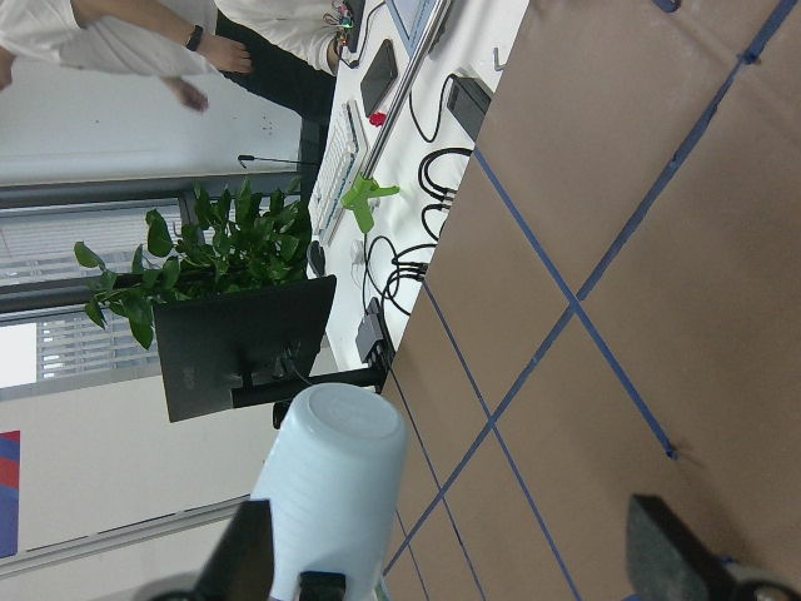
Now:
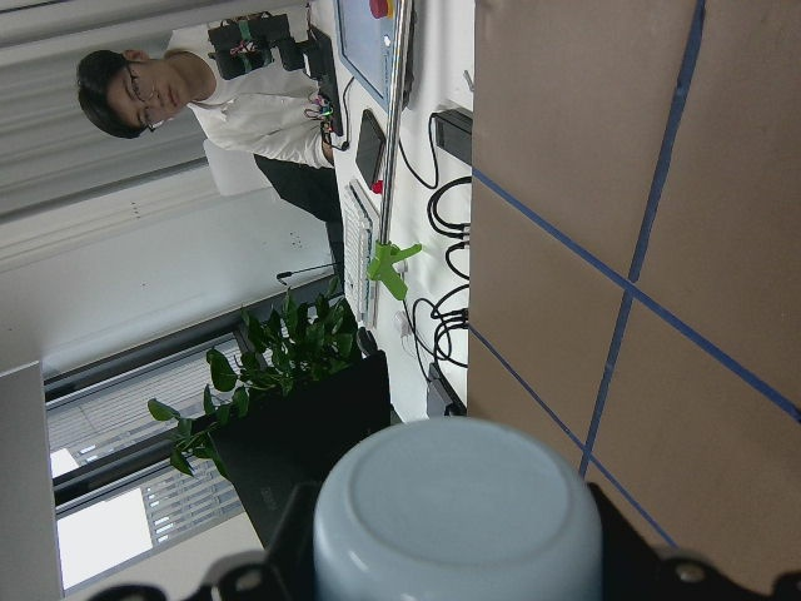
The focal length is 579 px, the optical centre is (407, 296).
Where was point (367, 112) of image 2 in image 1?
[387, 42]
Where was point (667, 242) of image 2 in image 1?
[618, 279]
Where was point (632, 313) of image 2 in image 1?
[569, 325]
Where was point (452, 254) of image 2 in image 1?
[428, 212]
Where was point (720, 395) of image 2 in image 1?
[615, 413]
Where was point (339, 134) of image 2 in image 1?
[352, 50]
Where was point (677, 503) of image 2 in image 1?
[551, 484]
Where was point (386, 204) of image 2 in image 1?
[380, 142]
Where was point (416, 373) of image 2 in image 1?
[356, 302]
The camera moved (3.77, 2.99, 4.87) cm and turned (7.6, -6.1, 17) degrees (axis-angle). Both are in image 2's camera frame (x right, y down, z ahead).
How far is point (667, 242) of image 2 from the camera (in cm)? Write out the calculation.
In image 1: (618, 279)
Lens distortion: small
Without the rotation = (618, 279) rotated by (-7.6, 6.1, -17) degrees = (686, 283)
Disparity in y = 283 − 242 = 41 px
Pixels from centre = 283 − 296 = -13 px
Depth = (focal length × move down − pixels from centre × move ahead) / disparity = (579 × 2.99 − (-13) × 4.87) / 41 = (1731.21 − (-63.31)) / 41 = 1794.52 / 41 = 43.8 cm
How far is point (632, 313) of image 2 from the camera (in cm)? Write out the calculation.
In image 1: (569, 325)
Lens distortion: small
Without the rotation = (569, 325) rotated by (-7.6, 6.1, -17) degrees = (652, 344)
Disparity in y = 344 − 313 = 31 px
Pixels from centre = 344 − 296 = 48 px
Depth = (focal length × move down − pixels from centre × move ahead) / disparity = (579 × 2.99 − 48 × 4.87) / 31 = (1731.21 − 233.76) / 31 = 1497.45 / 31 = 48.3 cm
